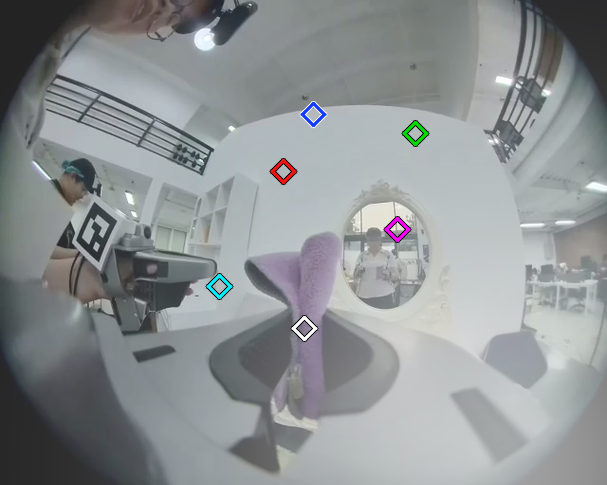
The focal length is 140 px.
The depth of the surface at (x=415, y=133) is 621 mm.
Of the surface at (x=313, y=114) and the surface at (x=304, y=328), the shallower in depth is the surface at (x=304, y=328).
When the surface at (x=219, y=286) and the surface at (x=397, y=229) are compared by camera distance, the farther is the surface at (x=219, y=286).
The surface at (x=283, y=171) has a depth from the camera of 1151 mm.
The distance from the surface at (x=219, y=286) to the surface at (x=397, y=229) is 1235 mm.
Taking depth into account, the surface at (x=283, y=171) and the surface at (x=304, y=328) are 1259 mm apart.
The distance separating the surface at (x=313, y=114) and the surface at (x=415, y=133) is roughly 977 mm.
